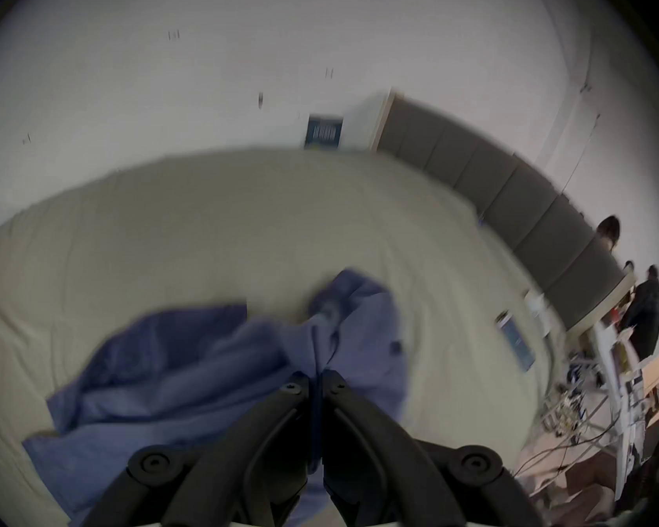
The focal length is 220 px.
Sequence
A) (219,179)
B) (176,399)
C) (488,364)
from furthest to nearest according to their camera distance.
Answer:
(219,179) > (488,364) > (176,399)

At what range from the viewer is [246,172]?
475mm

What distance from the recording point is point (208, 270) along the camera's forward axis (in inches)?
10.89

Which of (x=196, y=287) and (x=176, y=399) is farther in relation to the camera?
(x=196, y=287)

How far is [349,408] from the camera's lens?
2.80 inches

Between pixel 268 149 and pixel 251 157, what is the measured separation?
0.320 ft

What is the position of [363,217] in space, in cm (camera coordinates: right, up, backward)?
(6.9, 9.3, -44.2)

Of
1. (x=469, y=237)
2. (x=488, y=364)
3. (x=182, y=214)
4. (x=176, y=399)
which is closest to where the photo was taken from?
(x=176, y=399)

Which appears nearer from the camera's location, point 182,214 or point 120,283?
point 120,283

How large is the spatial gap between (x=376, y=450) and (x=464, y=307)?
1.259 ft

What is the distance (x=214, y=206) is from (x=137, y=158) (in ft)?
1.500

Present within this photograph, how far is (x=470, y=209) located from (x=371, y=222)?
0.443 m

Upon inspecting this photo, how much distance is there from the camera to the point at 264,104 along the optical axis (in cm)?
71.3

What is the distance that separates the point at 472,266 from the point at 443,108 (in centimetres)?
66.1

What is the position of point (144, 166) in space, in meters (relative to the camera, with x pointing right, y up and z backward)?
(-0.499, 0.278, -0.434)

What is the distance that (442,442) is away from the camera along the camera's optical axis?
0.196 metres

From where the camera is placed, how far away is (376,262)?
366 millimetres

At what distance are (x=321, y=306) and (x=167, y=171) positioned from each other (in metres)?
0.512

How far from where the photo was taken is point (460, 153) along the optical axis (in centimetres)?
65.5

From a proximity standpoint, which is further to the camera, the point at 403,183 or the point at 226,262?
the point at 403,183

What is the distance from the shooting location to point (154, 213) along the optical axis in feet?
1.062

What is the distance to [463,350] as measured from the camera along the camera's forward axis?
0.295m

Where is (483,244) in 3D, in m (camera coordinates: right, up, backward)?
(0.416, 0.057, -0.513)
